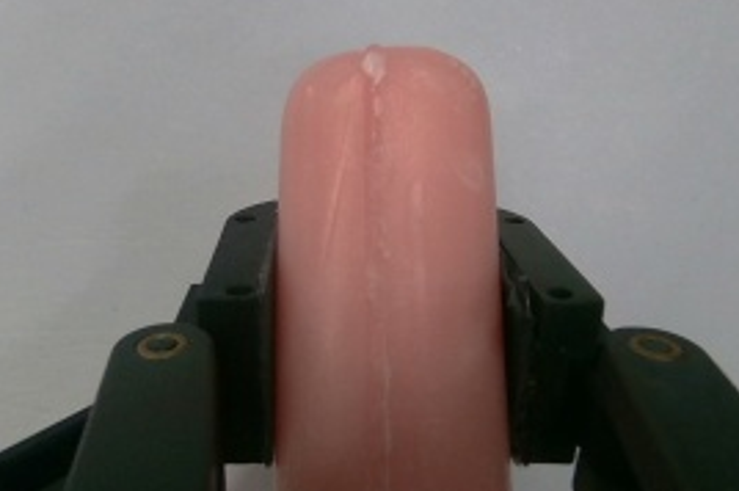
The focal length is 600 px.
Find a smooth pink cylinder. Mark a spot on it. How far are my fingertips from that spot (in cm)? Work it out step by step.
Where the fingertips would meet: pixel (363, 241), depth ≈ 10.8 cm
Smooth pink cylinder: pixel (390, 398), depth ≈ 7.5 cm
Forward = object depth - fingertip depth = 7.5 - 10.8 = -3.3 cm
Right of the fingertips ≈ 0.2 cm
Down from the fingertips ≈ 2.1 cm
Total distance = sqrt(forward^2 + right^2 + down^2) = sqrt((-3.3)^2 + 0.2^2 + 2.1^2) = 3.9 cm
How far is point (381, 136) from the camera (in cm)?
8.0
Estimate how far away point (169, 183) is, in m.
0.132
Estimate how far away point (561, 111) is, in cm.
14.0
